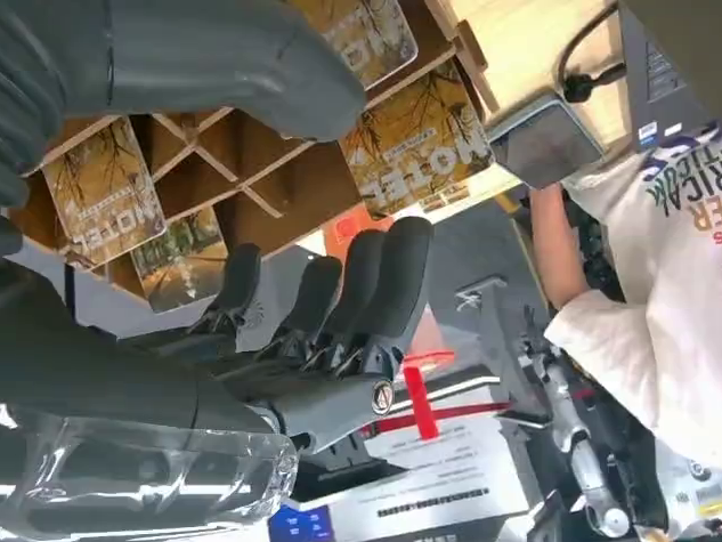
Quick one: depth of the spot at (616, 132) in m? Roughly is fine.

The spot at (616, 132) sits about 0.51 meters away.

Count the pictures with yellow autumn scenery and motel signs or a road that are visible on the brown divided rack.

Four pictures.

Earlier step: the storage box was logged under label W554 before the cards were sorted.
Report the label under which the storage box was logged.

The storage box was logged under label W554.

If you measured from the camera, would the printed cards seen at (416, 140) or the spot at (666, 316) be closer?

The printed cards seen at (416, 140) are in front.

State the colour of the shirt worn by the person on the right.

The shirt is white with printed lettering.

I'd like the distance from the camera to the spot at (691, 374). Report lengths in m. Roughly is fine.

Roughly 0.73 meters.

please estimate depth for the spot at (383, 203)
Report lengths in m. Roughly is fine.

That's 0.20 meters.

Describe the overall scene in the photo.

Dark robotic fingers reach across the view near a brown divided box holding printed cards with autumn scenes. A person stands at the right holding a flat device. Cluttered equipment, papers and a red strip are visible in the background.

